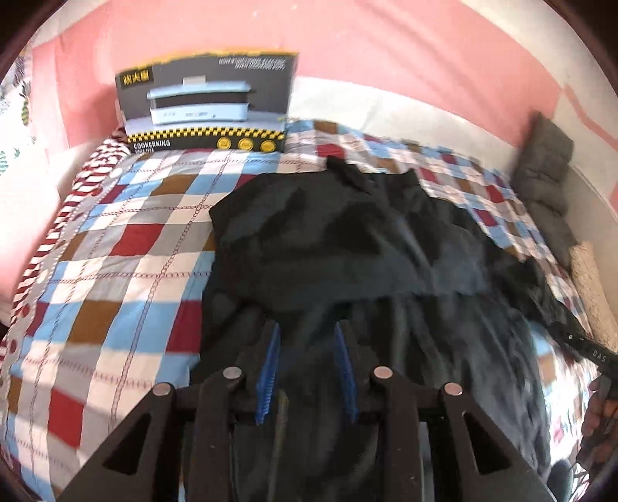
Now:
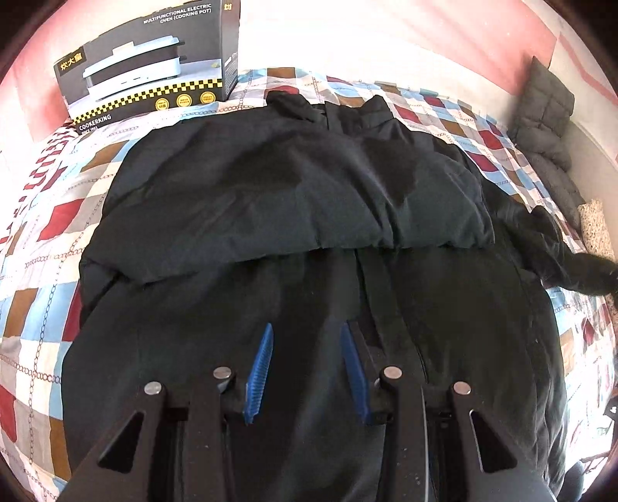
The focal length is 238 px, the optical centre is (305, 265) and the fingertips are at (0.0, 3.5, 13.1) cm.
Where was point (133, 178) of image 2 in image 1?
[245, 227]
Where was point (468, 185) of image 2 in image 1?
[475, 251]
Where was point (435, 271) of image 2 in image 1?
[450, 310]
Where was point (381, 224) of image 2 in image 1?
[422, 281]
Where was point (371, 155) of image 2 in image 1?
[414, 230]
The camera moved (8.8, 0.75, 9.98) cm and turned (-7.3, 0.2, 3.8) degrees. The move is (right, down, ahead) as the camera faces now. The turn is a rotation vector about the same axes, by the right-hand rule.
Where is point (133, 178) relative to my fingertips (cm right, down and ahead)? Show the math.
Match in image 1: (245, 227)
Lens distortion: too large to triangulate
Depth by eye ≈ 17.6 cm
Right of the camera ≈ -16.8 cm
Down from the camera ≈ -8.5 cm
Offset = (right, down, depth) - fingertips = (-16.8, -8.5, 17.6) - (0.0, 3.5, 13.1) = (-16.8, -12.0, 4.5) cm
Between the fingers? no
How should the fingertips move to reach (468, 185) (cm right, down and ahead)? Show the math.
Match in image 1: (475, 251)
Lens distortion: too large to triangulate
Depth by eye ≈ 21.2 cm
Right of the camera ≈ 18.4 cm
Down from the camera ≈ -9.1 cm
Offset = (right, down, depth) - fingertips = (18.4, -9.1, 21.2) - (0.0, 3.5, 13.1) = (18.4, -12.6, 8.1) cm
Between the fingers? no
